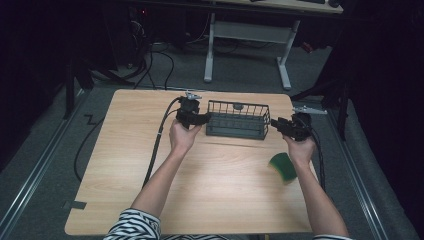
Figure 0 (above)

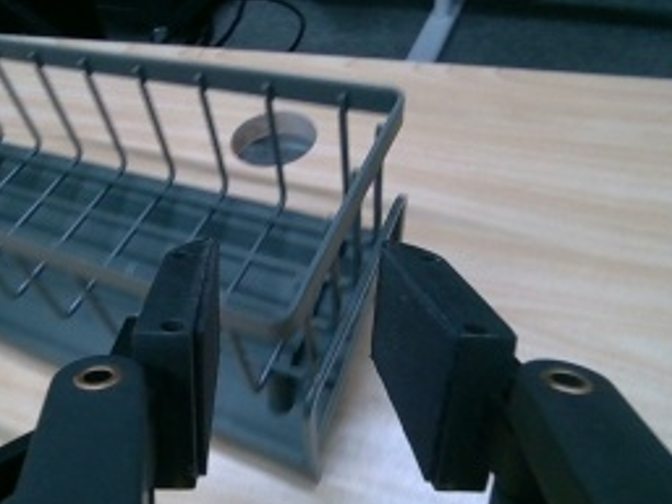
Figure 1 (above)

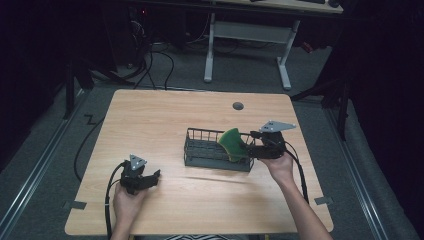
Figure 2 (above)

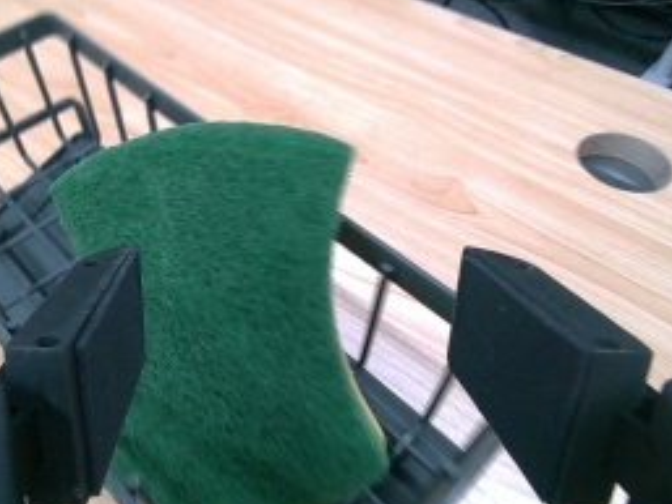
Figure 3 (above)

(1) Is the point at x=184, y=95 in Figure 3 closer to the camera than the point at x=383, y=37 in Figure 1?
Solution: yes
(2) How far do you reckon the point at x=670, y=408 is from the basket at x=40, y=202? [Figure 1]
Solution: 27.7 centimetres
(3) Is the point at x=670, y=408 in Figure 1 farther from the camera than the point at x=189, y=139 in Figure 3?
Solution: yes
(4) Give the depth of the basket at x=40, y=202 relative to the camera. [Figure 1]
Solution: 26.2 centimetres
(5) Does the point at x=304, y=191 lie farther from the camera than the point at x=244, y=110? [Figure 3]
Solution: no
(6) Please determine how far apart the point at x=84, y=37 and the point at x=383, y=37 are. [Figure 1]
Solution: 81.2 centimetres
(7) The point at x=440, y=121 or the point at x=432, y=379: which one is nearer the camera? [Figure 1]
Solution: the point at x=432, y=379
